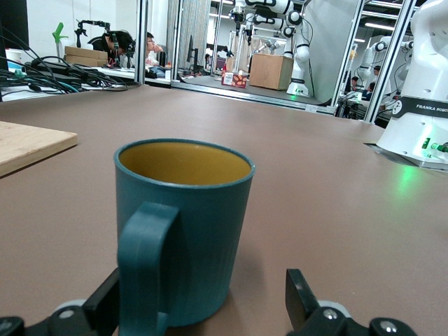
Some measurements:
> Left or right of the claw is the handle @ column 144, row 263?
left
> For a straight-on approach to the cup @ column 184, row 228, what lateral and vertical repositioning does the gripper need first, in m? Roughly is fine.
0.01 left and 0.04 up
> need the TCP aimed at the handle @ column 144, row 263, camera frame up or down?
up
